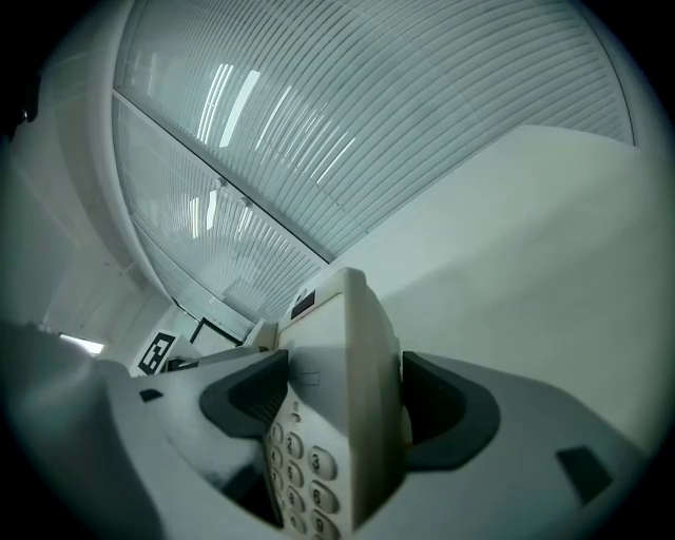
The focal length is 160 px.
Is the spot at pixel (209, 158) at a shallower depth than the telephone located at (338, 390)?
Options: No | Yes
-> No
